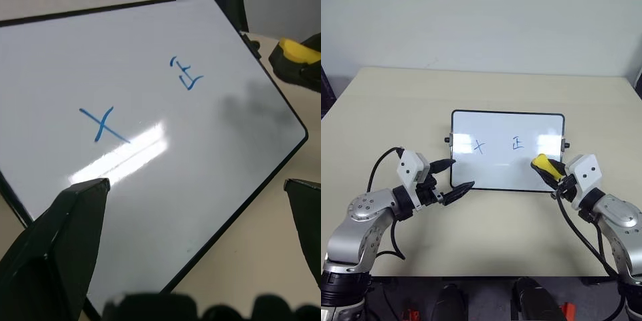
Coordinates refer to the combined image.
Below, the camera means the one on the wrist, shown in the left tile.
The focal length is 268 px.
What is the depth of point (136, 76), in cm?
21.2
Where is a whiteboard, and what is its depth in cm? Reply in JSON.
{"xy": [47, 75], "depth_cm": 17.5}
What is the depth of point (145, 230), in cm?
17.1
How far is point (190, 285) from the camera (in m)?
0.179
